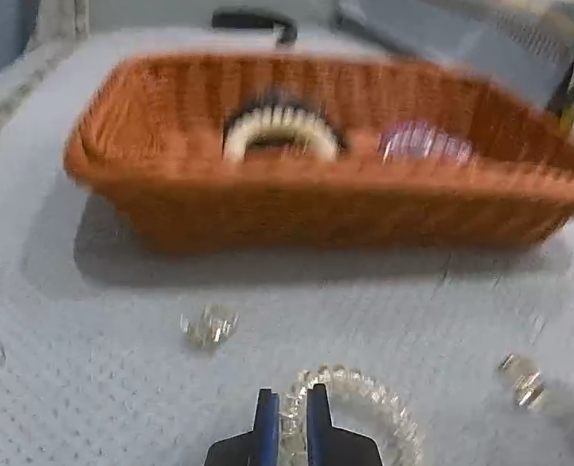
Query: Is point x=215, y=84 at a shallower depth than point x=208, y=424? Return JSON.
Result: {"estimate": false}
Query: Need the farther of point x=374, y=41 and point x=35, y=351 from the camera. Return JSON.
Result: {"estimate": "point x=374, y=41"}
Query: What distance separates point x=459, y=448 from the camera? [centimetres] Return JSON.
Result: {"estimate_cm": 14}
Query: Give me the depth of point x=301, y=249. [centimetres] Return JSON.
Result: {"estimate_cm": 22}
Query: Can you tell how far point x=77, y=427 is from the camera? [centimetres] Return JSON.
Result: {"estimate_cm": 13}
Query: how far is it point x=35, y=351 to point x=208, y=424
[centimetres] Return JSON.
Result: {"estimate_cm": 8}
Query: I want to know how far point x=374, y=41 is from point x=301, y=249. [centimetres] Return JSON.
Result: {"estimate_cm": 82}
